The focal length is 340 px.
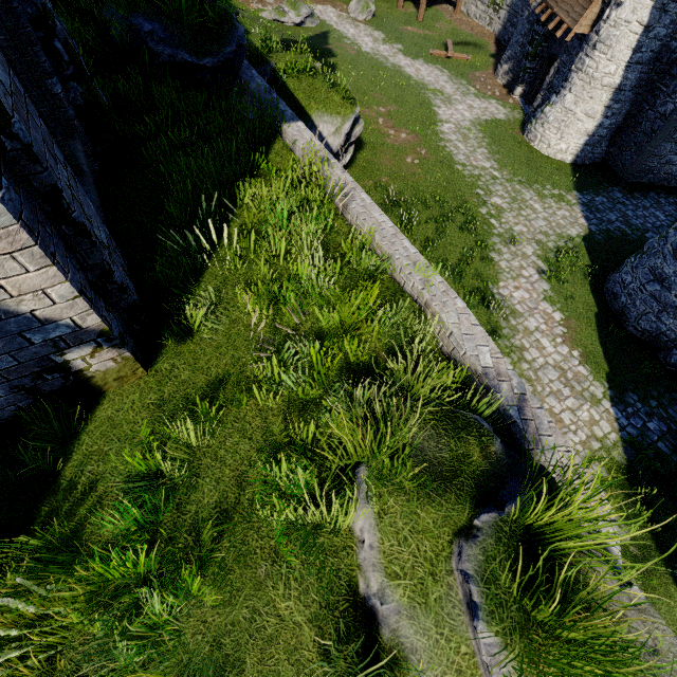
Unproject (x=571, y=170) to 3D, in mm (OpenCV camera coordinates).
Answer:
(12112, -8707, 17578)

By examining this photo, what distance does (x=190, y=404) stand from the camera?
4062mm

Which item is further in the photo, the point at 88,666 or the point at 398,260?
the point at 398,260

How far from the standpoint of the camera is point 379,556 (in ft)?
10.1

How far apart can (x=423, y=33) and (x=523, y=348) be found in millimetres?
29434

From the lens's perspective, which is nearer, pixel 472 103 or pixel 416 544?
pixel 416 544

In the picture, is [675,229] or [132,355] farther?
[675,229]

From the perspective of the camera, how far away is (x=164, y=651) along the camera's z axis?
2.65 metres

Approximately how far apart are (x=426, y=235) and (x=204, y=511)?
12926 millimetres

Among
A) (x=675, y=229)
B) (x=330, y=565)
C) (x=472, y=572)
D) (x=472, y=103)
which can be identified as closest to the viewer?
(x=472, y=572)

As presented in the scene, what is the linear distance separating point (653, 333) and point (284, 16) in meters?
31.0

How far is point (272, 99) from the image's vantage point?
787 cm

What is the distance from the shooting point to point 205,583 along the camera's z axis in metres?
3.15

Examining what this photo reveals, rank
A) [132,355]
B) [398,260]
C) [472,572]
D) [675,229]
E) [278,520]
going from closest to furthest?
[472,572] < [278,520] < [132,355] < [398,260] < [675,229]

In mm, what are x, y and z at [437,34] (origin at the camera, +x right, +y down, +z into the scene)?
(7967, -24496, 27266)

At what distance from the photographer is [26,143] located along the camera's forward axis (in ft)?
7.97

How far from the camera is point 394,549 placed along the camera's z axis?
3.06 meters

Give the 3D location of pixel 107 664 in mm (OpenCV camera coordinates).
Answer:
(-1736, 2452, 2543)

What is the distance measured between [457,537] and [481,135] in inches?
850

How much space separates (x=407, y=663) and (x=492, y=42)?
120 ft

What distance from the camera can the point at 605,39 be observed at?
48.1ft

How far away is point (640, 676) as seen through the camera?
8.55ft

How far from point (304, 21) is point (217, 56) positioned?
25622 millimetres
